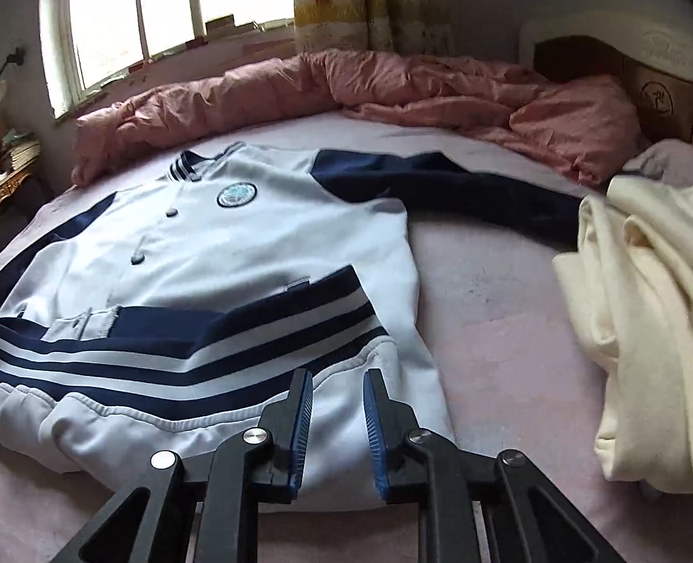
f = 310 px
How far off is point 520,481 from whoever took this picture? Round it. 5 centimeters
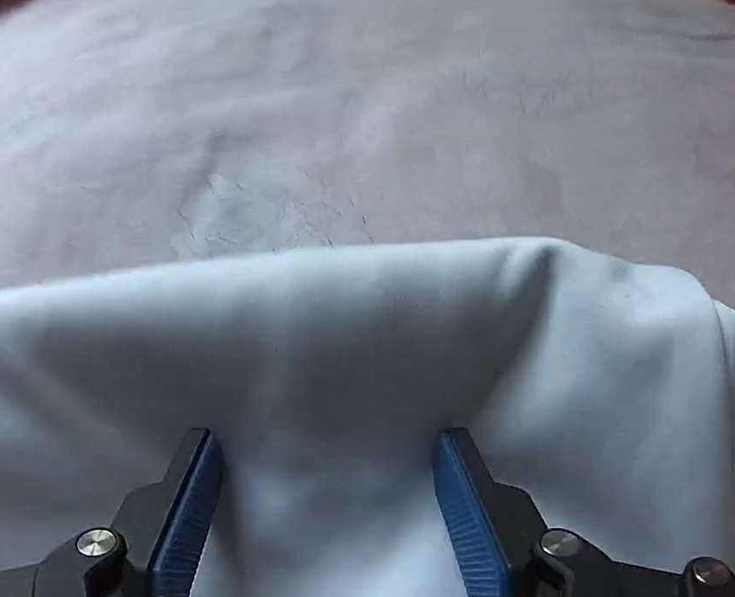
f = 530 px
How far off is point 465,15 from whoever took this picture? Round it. 31 centimeters
